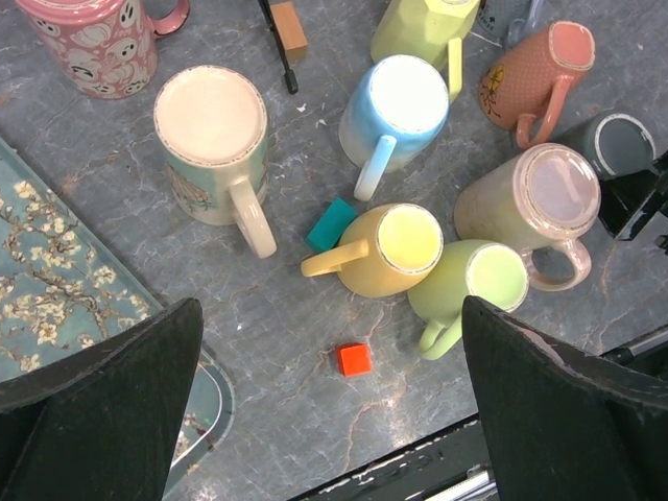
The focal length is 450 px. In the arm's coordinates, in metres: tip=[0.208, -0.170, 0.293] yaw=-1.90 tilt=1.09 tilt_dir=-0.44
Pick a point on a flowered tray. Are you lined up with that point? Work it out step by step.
Flowered tray: at (10, 289)
Where the gripper would land if lowered vertically: (270, 330)
Offset right in the picture ≈ -0.218 m
Offset up in the picture ≈ 0.033 m
Picture right, in the arm's axes = (cos(yaw), sin(yaw)) = (cos(-1.90), sin(-1.90)) = (-0.323, -0.946)
Picture up, in the arm's axes = (-sin(yaw), cos(yaw)) = (0.946, -0.323)
Move = offset right × picture right + offset up × picture up = -0.218 × (-0.323, -0.946) + 0.033 × (0.946, -0.323) = (0.102, 0.196) m
Goal = tip + move = (0.208, -0.170) + (0.102, 0.196) = (0.310, 0.026) m
Length of the move = √(0.102² + 0.196²) = 0.221 m
Lined up (within 0.02 m)? 0.221 ≥ 0.02, so no
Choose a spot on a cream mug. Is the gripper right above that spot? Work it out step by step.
Cream mug: at (210, 110)
Where the gripper would land if lowered vertically: (270, 330)
Offset right in the picture ≈ -0.052 m
Offset up in the picture ≈ 0.141 m
Picture right, in the arm's axes = (cos(yaw), sin(yaw)) = (cos(-1.90), sin(-1.90)) = (-0.323, -0.946)
Picture up, in the arm's axes = (-sin(yaw), cos(yaw)) = (0.946, -0.323)
Move = offset right × picture right + offset up × picture up = -0.052 × (-0.323, -0.946) + 0.141 × (0.946, -0.323) = (0.150, 0.004) m
Goal = tip + move = (0.208, -0.170) + (0.150, 0.004) = (0.358, -0.166) m
Length of the move = √(0.150² + 0.004²) = 0.150 m
Lined up (within 0.02 m)? 0.150 ≥ 0.02, so no
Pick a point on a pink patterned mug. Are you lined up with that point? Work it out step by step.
Pink patterned mug: at (99, 33)
Where the gripper would land if lowered vertically: (270, 330)
Offset right in the picture ≈ -0.139 m
Offset up in the picture ≈ 0.216 m
Picture right, in the arm's axes = (cos(yaw), sin(yaw)) = (cos(-1.90), sin(-1.90)) = (-0.323, -0.946)
Picture up, in the arm's axes = (-sin(yaw), cos(yaw)) = (0.946, -0.323)
Move = offset right × picture right + offset up × picture up = -0.139 × (-0.323, -0.946) + 0.216 × (0.946, -0.323) = (0.249, 0.062) m
Goal = tip + move = (0.208, -0.170) + (0.249, 0.062) = (0.457, -0.108) m
Length of the move = √(0.249² + 0.062²) = 0.257 m
Lined up (within 0.02 m)? 0.257 ≥ 0.02, so no
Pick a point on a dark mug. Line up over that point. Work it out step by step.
Dark mug: at (613, 141)
Where the gripper would land if lowered vertically: (270, 330)
Offset right in the picture ≈ 0.314 m
Offset up in the picture ≈ 0.174 m
Picture right, in the arm's axes = (cos(yaw), sin(yaw)) = (cos(-1.90), sin(-1.90)) = (-0.323, -0.946)
Picture up, in the arm's axes = (-sin(yaw), cos(yaw)) = (0.946, -0.323)
Move = offset right × picture right + offset up × picture up = 0.314 × (-0.323, -0.946) + 0.174 × (0.946, -0.323) = (0.063, -0.353) m
Goal = tip + move = (0.208, -0.170) + (0.063, -0.353) = (0.271, -0.523) m
Length of the move = √(0.063² + (-0.353)²) = 0.359 m
Lined up before moving (within 0.02 m)? 0.359 ≥ 0.02, so no
